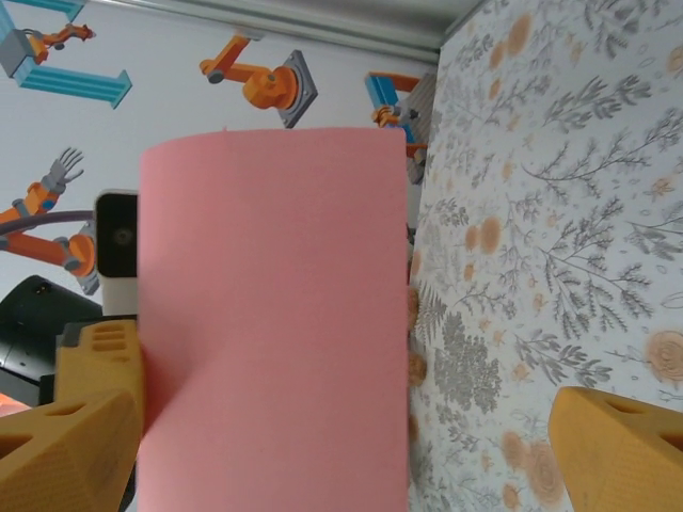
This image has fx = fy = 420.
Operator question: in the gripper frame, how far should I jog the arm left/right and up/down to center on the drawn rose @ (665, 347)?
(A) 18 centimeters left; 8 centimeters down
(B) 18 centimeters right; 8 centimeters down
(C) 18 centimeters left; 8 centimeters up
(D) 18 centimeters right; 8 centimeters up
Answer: B
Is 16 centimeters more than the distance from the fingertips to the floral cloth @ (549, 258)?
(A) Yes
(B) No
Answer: B
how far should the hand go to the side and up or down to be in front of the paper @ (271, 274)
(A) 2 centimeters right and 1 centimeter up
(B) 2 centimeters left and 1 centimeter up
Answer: B
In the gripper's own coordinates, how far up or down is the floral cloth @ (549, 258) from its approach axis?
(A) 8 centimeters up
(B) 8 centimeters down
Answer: B
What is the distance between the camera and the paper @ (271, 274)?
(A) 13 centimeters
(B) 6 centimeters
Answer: A
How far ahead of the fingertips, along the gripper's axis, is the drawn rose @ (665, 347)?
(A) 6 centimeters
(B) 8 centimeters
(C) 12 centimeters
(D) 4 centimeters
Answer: C
